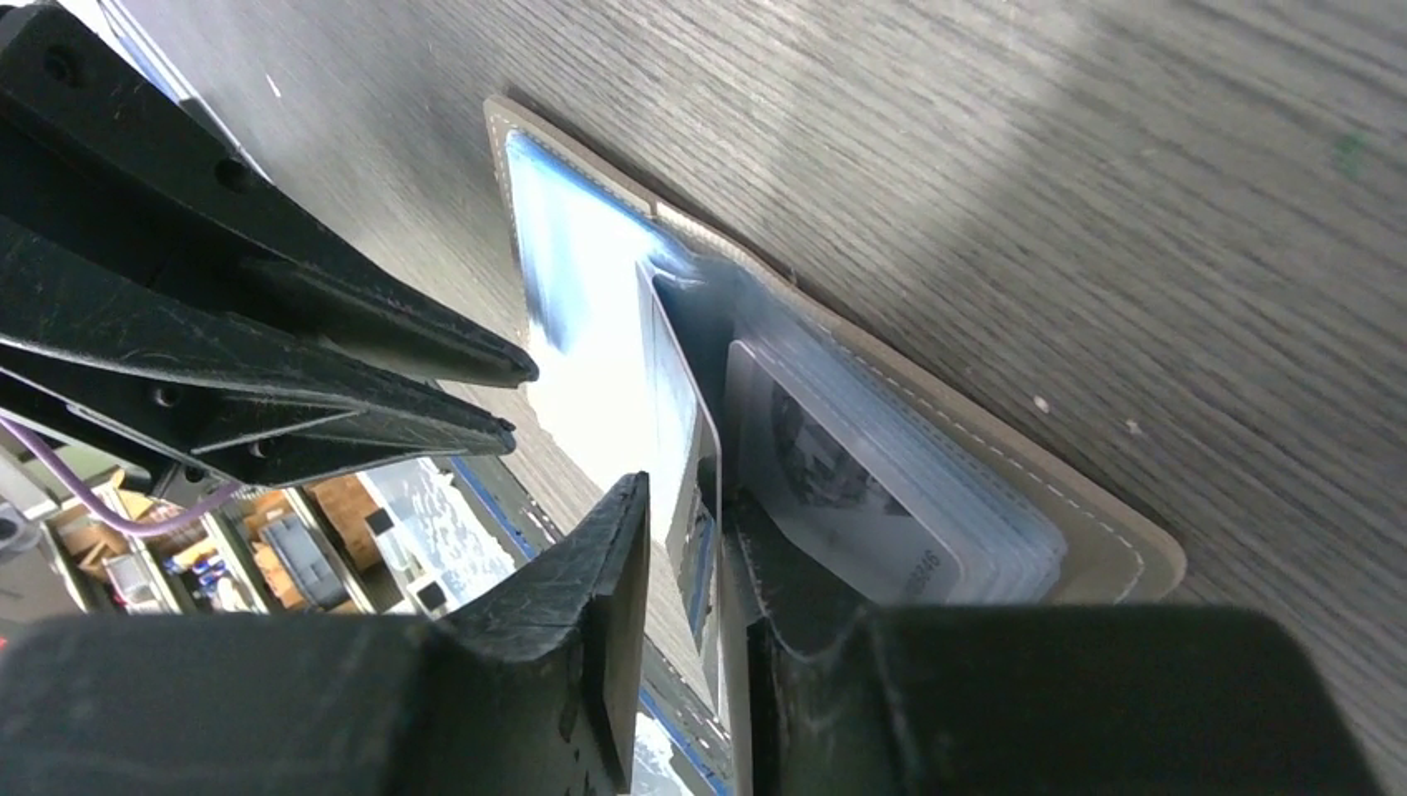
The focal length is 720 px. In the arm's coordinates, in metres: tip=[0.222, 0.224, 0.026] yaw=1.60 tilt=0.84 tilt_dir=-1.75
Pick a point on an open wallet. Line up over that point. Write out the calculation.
Open wallet: at (1102, 538)
Where the gripper would land: (687, 488)
Error right in the picture ≈ 0.068 m
Error up in the picture ≈ 0.037 m (as if seen from straight overhead; perspective puts the point's pixel below the landing spot)
Picture right, in the arm's axes = (cos(yaw), sin(yaw)) = (cos(1.60), sin(1.60)) = (-0.029, 1.000)
Picture up, in the arm's axes = (-sin(yaw), cos(yaw)) = (-1.000, -0.029)
Move = error right × picture right + error up × picture up = 0.068 × (-0.029, 1.000) + 0.037 × (-1.000, -0.029) = (-0.039, 0.067) m
Goal = tip + move = (0.222, 0.224) + (-0.039, 0.067) = (0.183, 0.291) m
Distance to move = √((-0.039)² + 0.067²) = 0.078 m
Lined up before the move (within 0.02 m)? 0.078 ≥ 0.02, so no
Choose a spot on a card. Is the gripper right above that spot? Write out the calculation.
Card: at (676, 382)
Where the gripper would land: (687, 488)
Error right in the picture ≈ -0.007 m
Error up in the picture ≈ 0.022 m
Picture right, in the arm's axes = (cos(yaw), sin(yaw)) = (cos(1.60), sin(1.60)) = (-0.029, 1.000)
Picture up, in the arm's axes = (-sin(yaw), cos(yaw)) = (-1.000, -0.029)
Move = error right × picture right + error up × picture up = -0.007 × (-0.029, 1.000) + 0.022 × (-1.000, -0.029) = (-0.022, -0.008) m
Goal = tip + move = (0.222, 0.224) + (-0.022, -0.008) = (0.200, 0.216) m
Distance to move = √((-0.022)² + (-0.008)²) = 0.023 m
Lined up (within 0.02 m)? 0.023 ≥ 0.02, so no
